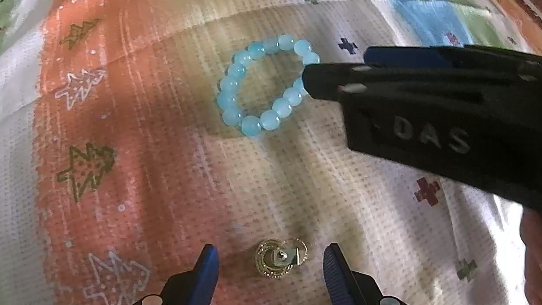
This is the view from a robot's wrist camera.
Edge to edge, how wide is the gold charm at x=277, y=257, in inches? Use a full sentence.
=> Width-wise, the gold charm at x=277, y=257 comes in at 0.7 in.
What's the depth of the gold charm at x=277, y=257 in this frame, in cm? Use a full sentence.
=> The distance between the lens and the gold charm at x=277, y=257 is 13.6 cm.
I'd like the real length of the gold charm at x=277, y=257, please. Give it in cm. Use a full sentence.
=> Taking its longest dimension, the gold charm at x=277, y=257 measures about 2.7 cm.
